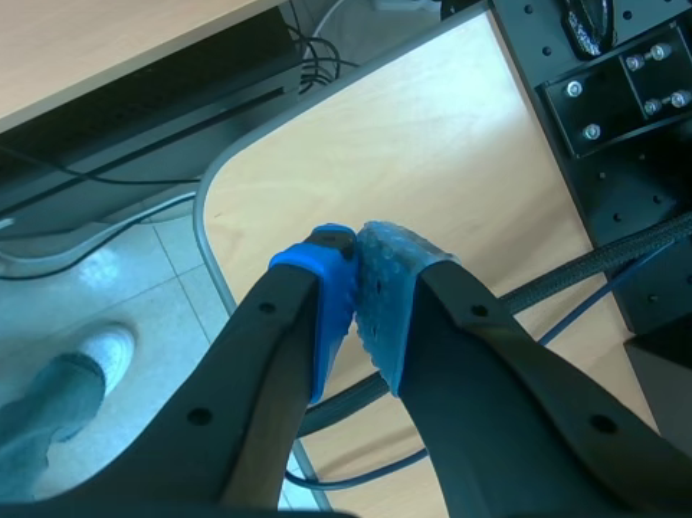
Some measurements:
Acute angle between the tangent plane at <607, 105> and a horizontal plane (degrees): 12
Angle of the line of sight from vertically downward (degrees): 5
